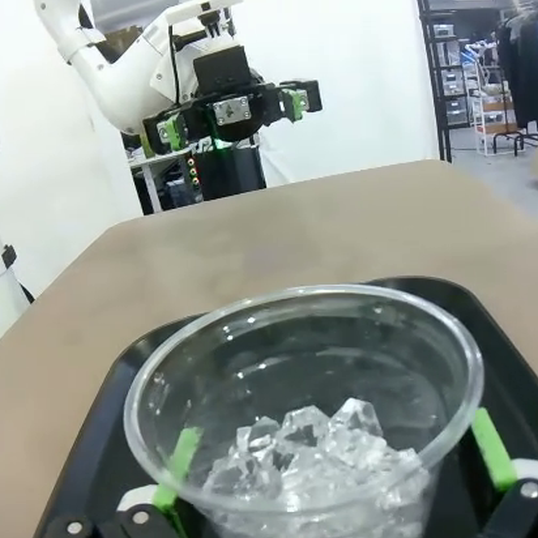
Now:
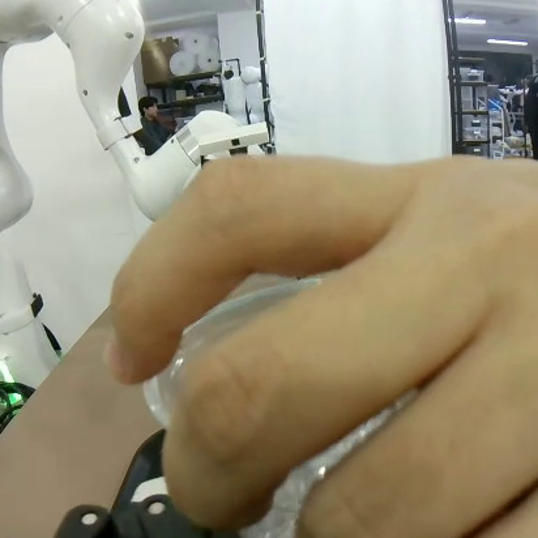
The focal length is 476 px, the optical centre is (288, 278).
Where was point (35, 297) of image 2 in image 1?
[7, 248]
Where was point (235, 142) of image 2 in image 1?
[205, 7]
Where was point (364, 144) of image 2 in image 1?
[342, 96]
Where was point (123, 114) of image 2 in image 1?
[84, 26]
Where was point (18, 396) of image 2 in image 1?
out of view
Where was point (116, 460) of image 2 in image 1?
[93, 377]
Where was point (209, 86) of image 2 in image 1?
hidden
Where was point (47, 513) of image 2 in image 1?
[6, 449]
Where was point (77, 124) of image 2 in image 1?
[46, 100]
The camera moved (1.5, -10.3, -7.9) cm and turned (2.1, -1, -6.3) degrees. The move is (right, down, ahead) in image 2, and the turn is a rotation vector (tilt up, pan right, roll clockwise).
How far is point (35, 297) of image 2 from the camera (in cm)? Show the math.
Same point in image 1: (7, 248)
Lens distortion: too large to triangulate
Estimated depth ≈ 75.7 cm
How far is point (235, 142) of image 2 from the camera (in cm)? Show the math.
Same point in image 1: (205, 7)
Lens distortion: too large to triangulate
Estimated depth ≈ 49.1 cm
